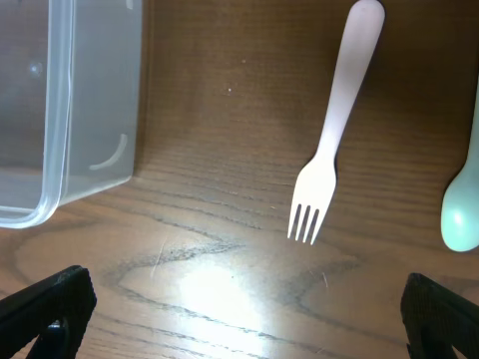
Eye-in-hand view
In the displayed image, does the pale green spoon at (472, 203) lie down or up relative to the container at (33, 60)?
down

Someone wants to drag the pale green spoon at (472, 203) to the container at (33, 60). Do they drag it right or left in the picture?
left

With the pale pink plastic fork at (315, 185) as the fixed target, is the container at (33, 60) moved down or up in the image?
down

